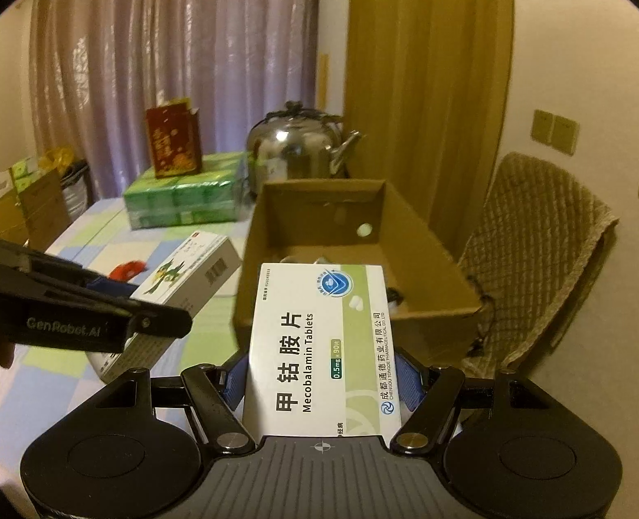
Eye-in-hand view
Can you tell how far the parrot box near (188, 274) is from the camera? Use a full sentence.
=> From the lens, the parrot box near (188, 274) is about 7.1 inches away.
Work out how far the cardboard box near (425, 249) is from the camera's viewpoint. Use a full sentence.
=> The z-distance from the camera to the cardboard box near (425, 249) is 14.3 inches.
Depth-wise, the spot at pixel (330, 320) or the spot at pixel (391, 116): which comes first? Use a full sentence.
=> Comparing the spot at pixel (330, 320) and the spot at pixel (391, 116), the smaller distance from the camera belongs to the spot at pixel (330, 320).
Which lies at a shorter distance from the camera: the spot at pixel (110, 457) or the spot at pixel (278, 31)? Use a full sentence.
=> Of the spot at pixel (110, 457) and the spot at pixel (278, 31), the camera is closer to the spot at pixel (110, 457).
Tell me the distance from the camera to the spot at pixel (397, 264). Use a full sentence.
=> Judging by eye, the spot at pixel (397, 264) is 18.8 inches from the camera.
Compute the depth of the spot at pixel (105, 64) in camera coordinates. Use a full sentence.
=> The distance from the camera to the spot at pixel (105, 64) is 42.8 inches.
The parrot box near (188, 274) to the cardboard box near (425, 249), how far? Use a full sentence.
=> The Euclidean distance from the parrot box near (188, 274) to the cardboard box near (425, 249) measures 11.1 inches.
